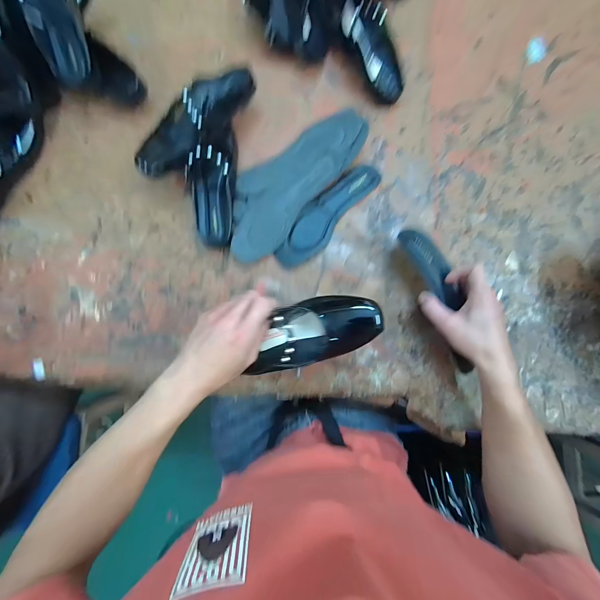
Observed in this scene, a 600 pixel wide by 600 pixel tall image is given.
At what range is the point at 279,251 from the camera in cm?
46.3

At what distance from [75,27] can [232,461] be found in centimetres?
73.4

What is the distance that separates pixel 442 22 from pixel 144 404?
29.71 inches

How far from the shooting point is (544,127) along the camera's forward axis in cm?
48.0

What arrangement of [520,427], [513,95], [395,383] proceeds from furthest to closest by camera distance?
1. [513,95]
2. [395,383]
3. [520,427]

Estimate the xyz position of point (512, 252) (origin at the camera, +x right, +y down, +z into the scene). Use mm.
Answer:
(347, -77, 457)

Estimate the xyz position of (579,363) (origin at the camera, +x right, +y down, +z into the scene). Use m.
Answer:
(0.433, 0.099, 0.434)

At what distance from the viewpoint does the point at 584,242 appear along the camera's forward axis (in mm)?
441

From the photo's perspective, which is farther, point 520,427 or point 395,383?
point 395,383

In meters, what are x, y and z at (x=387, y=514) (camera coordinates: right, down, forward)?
(0.091, 0.224, 0.292)

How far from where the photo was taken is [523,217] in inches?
17.98

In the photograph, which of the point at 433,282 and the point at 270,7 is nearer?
the point at 433,282

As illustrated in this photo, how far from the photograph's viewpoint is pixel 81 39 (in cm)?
42.2

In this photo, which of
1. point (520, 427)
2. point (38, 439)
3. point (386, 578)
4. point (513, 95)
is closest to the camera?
point (386, 578)

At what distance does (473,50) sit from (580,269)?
420 mm

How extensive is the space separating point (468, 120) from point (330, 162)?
256mm

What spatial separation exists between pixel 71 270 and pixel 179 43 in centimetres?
44.8

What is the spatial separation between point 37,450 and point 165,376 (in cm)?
47.3

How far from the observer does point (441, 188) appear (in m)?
0.46

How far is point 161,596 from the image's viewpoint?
0.22 meters

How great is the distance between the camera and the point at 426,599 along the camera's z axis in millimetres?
203

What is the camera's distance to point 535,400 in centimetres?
42.7
